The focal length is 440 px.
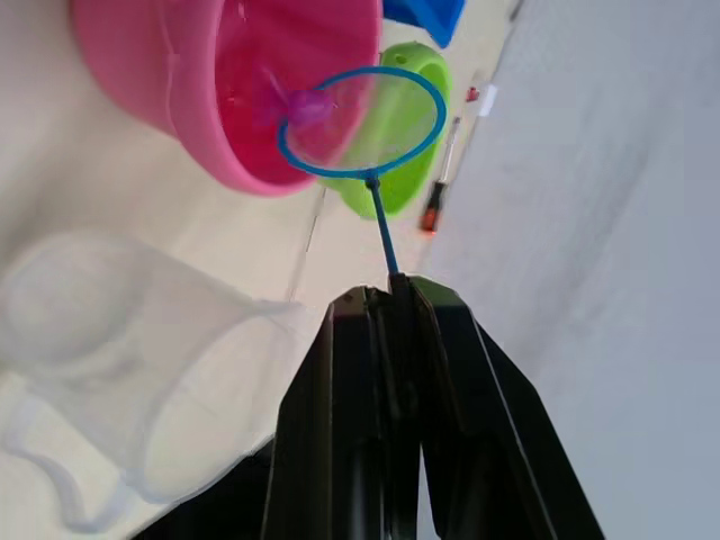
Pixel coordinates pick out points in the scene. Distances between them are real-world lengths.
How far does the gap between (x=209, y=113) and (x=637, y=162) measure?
0.606 m

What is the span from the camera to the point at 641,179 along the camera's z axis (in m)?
0.575

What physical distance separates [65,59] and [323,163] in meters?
0.114

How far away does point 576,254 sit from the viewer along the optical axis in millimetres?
626

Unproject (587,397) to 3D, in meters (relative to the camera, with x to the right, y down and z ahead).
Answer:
(0.335, 0.193, 0.641)

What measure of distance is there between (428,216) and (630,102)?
312mm

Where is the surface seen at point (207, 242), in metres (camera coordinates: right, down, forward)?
(-0.101, -0.016, 0.292)

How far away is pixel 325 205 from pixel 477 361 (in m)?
0.346

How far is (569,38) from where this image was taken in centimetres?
59.1

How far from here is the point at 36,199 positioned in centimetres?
19.6

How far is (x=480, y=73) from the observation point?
0.628m

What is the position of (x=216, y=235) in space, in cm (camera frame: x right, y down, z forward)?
(-9.6, -2.0, 29.7)

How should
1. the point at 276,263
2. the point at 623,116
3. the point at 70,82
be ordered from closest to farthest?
the point at 70,82, the point at 276,263, the point at 623,116

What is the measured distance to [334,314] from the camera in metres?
0.074

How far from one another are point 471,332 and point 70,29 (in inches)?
7.93

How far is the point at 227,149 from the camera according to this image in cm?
16.0

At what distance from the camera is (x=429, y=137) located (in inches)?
7.08

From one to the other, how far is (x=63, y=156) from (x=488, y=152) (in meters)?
0.584

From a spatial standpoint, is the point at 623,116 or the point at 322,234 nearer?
the point at 322,234

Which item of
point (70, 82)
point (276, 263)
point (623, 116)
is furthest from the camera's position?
point (623, 116)

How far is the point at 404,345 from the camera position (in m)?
0.074

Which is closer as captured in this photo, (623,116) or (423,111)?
(423,111)

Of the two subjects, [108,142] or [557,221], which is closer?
[108,142]
